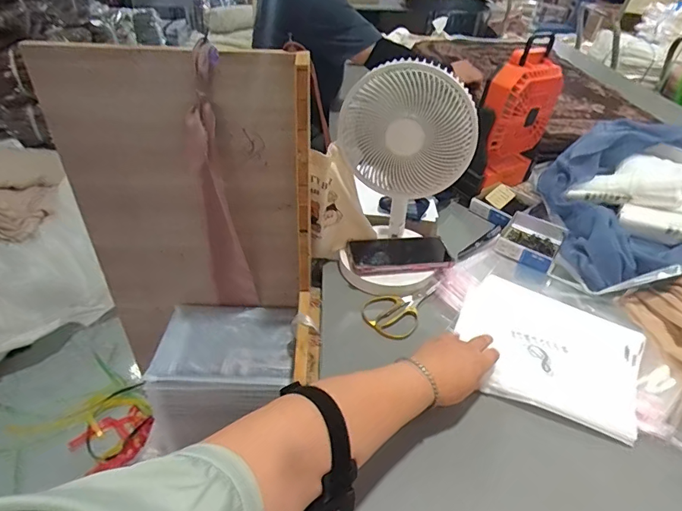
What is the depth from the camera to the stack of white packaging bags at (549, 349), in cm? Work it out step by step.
Edges: (454, 326), (637, 393)
Physical size parallel to the image plane ≈ 27.2 cm
Apparent size = √((637 - 454)² + (393 - 326)²) = 195 px
Focal length ≈ 450 px
Depth = focal length × physical size / apparent size = 450 × 27.2 / 195 = 62.8 cm
